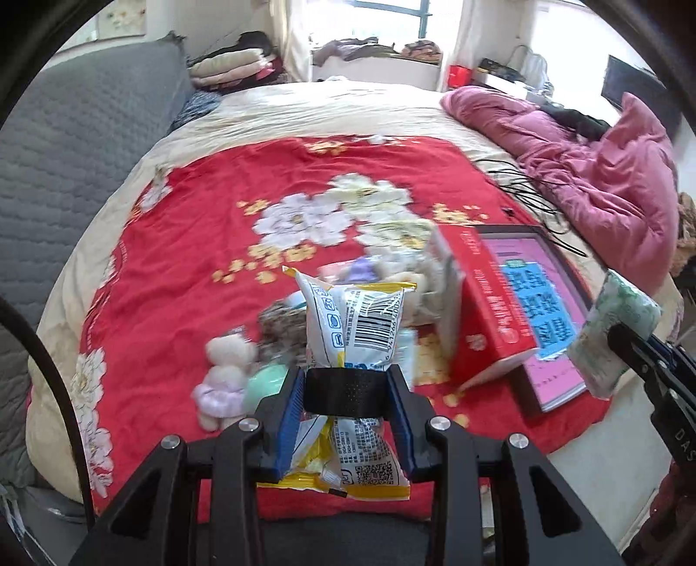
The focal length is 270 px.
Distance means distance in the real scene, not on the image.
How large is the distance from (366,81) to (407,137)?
91.48 inches

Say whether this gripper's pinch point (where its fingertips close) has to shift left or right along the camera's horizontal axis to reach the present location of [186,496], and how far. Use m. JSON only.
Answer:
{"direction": "left", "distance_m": 0.043}

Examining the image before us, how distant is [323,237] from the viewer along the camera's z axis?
399 millimetres

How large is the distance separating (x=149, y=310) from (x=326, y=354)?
0.346 m

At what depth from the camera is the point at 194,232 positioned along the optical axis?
40.6 centimetres

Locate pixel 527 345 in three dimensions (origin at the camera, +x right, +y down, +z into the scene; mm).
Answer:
(179, 40, 218)

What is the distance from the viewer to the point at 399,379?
9.9cm

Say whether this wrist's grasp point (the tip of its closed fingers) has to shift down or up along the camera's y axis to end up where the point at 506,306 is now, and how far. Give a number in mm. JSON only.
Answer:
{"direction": "up", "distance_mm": 33}

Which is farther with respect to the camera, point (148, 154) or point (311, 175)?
point (148, 154)

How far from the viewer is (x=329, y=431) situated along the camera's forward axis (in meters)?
0.093

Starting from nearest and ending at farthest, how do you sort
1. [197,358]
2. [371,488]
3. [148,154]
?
[371,488]
[197,358]
[148,154]

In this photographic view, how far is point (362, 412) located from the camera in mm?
96

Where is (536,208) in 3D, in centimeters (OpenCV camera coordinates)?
(47.1, -23.8, 50.6)

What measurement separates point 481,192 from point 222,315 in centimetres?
57.7

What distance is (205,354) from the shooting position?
0.278 metres

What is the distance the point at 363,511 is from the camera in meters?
0.202

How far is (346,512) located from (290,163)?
2.053 feet

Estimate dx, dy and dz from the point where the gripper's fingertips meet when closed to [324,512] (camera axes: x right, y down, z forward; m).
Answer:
(-0.019, 0.162, 0.066)

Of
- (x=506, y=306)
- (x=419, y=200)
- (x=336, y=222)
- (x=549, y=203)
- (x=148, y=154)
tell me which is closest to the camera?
(x=506, y=306)

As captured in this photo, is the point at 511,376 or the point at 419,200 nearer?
the point at 511,376

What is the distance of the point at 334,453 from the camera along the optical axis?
9.2cm

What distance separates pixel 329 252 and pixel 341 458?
0.314 m

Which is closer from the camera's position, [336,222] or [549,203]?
[336,222]

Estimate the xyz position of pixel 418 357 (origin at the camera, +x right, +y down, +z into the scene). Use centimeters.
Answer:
(8.4, 6.1, 29.5)

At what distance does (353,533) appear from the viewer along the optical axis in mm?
179

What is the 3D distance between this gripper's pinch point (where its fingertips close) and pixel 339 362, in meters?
0.033

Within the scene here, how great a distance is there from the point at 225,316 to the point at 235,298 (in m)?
0.030
